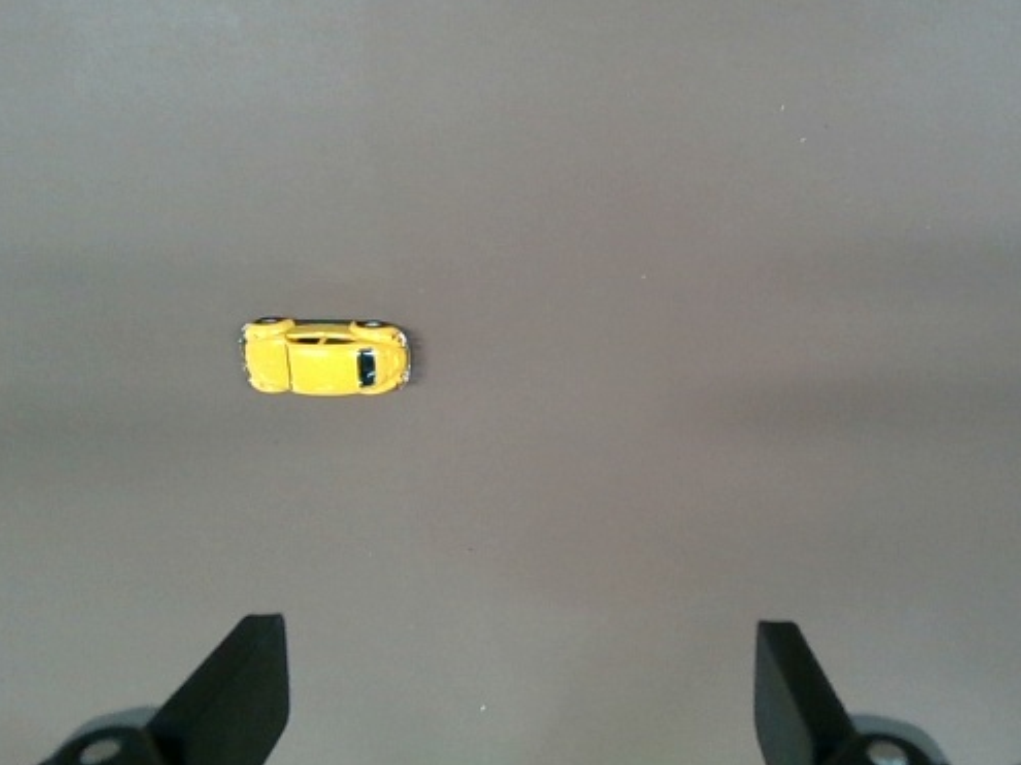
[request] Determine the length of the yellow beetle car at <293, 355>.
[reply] 107mm
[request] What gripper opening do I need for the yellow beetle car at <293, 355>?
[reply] 49mm
